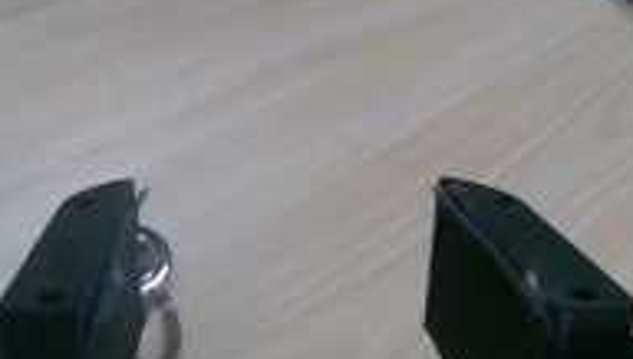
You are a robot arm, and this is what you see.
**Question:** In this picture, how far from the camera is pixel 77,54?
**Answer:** 18.4 cm

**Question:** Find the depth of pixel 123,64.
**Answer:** 18.9 cm

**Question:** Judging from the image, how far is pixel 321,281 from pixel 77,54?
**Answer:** 8.7 cm

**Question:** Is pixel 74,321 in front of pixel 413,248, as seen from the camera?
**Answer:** Yep

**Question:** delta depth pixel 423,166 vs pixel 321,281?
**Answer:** 3.7 cm

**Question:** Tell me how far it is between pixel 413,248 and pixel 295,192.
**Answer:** 3.7 cm

